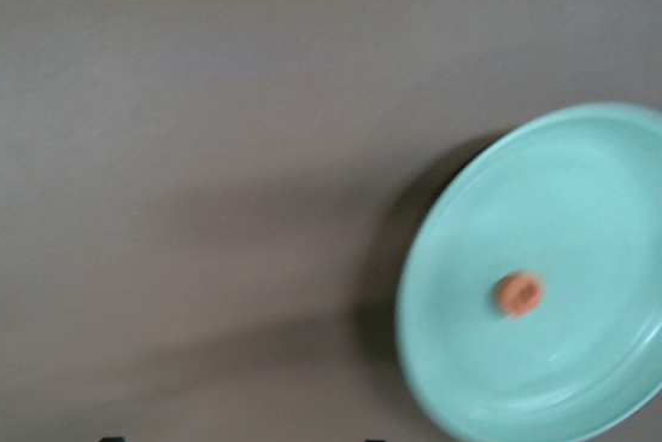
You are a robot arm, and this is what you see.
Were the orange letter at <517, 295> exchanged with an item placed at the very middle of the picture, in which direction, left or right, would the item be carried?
Right

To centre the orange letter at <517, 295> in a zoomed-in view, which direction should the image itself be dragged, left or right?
Left

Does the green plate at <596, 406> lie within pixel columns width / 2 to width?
Yes

